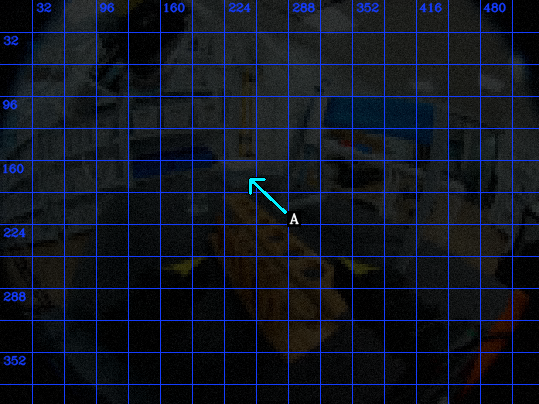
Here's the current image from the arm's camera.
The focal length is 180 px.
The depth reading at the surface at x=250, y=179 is 575 mm.
